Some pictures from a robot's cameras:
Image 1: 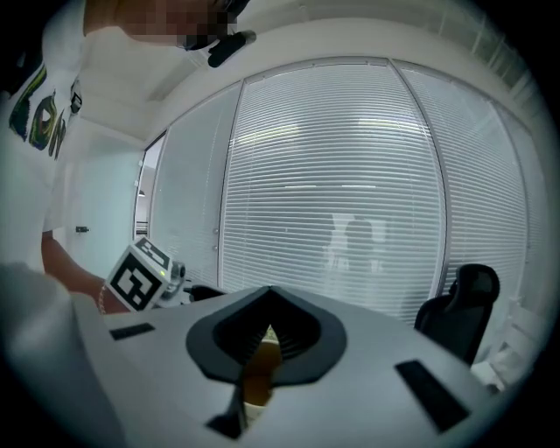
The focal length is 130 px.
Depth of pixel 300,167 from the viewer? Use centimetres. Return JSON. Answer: {"value_cm": 57.0}
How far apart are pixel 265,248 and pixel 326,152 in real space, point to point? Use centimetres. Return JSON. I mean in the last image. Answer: {"value_cm": 52.0}
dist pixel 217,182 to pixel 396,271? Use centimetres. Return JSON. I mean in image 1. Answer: {"value_cm": 100.9}
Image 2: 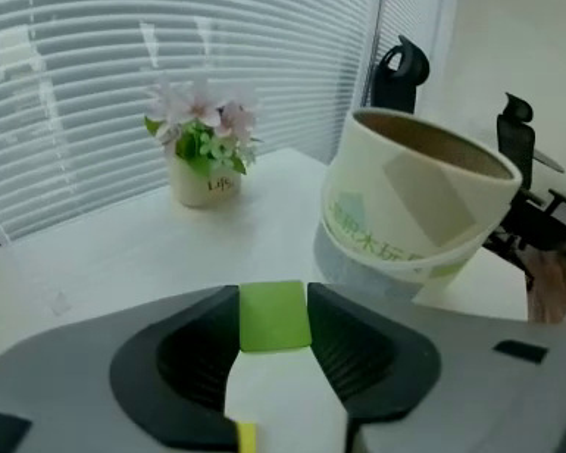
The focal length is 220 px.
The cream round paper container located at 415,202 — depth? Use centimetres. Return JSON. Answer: {"value_cm": 14.3}
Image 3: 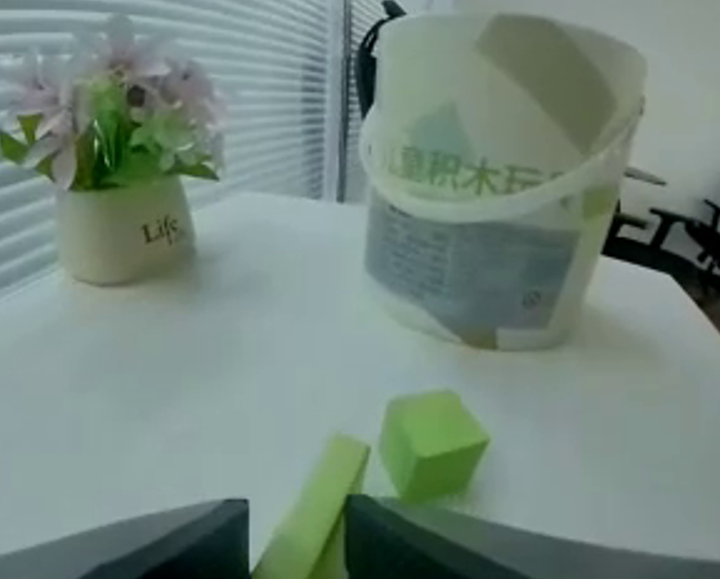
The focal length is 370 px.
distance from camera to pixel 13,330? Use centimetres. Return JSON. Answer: {"value_cm": 19.7}
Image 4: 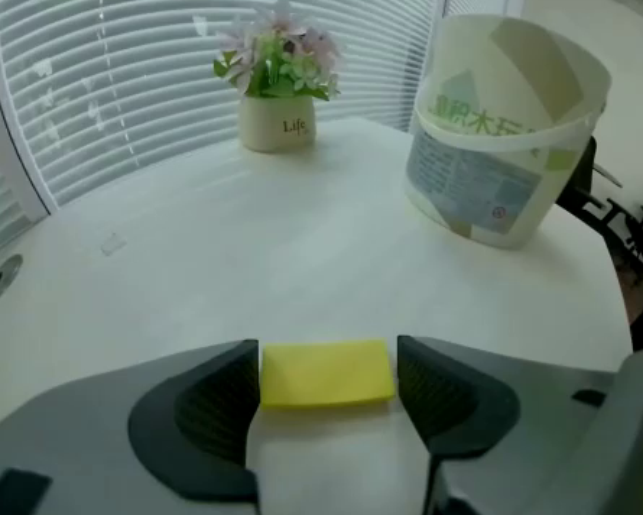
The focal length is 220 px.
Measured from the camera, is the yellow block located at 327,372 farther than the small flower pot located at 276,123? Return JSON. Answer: {"value": false}
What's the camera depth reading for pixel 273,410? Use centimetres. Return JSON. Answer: {"value_cm": 9.3}
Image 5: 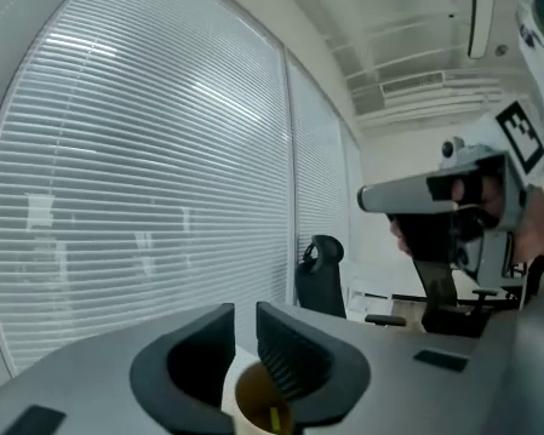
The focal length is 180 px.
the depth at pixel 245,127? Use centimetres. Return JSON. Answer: {"value_cm": 68.7}
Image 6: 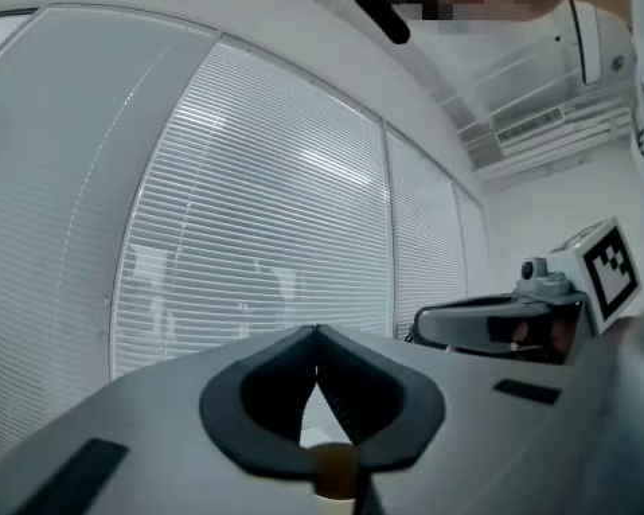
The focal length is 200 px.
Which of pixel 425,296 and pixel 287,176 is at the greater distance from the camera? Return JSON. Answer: {"value": "pixel 425,296"}
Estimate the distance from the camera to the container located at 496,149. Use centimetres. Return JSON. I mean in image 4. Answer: {"value_cm": 12.2}
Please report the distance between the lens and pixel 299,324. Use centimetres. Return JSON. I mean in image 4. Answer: {"value_cm": 12.6}
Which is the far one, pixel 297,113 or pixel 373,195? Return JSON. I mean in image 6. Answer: {"value": "pixel 373,195"}
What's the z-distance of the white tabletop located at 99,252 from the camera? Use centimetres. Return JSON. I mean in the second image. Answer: {"value_cm": 25.1}
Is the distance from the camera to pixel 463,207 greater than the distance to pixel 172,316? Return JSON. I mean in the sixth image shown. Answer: {"value": true}
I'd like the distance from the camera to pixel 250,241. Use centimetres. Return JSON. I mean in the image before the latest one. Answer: {"value_cm": 69.7}
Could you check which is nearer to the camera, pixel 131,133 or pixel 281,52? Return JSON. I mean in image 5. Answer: {"value": "pixel 131,133"}
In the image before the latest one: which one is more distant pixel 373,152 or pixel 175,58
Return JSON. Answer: {"value": "pixel 373,152"}
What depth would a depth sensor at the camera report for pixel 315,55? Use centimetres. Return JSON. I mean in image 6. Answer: {"value_cm": 89.3}
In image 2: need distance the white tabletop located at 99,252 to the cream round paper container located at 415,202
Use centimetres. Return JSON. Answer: {"value_cm": 36.1}
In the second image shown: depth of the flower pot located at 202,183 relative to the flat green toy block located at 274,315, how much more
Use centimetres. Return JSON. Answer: {"value_cm": 21.2}
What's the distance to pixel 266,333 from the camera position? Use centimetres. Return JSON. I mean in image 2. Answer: {"value_cm": 10.8}
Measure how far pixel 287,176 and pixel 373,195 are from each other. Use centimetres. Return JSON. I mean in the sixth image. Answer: {"value_cm": 48.6}
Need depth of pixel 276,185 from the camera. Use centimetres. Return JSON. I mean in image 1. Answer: {"value_cm": 60.6}
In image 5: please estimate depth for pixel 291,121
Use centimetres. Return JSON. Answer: {"value_cm": 98.6}
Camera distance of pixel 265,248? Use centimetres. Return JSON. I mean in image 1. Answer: {"value_cm": 60.8}
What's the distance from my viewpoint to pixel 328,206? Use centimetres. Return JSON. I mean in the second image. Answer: {"value_cm": 21.8}
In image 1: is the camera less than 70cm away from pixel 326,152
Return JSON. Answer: {"value": true}
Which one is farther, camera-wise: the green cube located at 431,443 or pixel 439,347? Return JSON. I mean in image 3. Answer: {"value": "pixel 439,347"}
